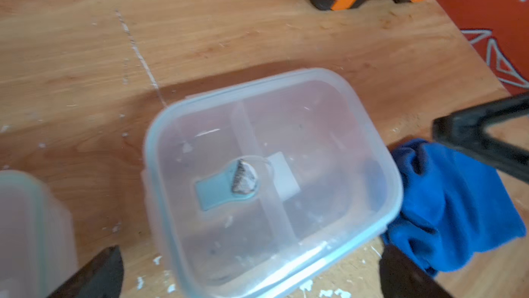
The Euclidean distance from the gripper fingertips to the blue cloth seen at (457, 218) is 274 mm.
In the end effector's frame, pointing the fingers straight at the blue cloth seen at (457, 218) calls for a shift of 214 mm to the right and 119 mm down.
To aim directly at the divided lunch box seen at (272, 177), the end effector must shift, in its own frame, down.
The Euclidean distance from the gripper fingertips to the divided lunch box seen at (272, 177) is 168 mm.
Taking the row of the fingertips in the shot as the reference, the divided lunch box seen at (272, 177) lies above it.
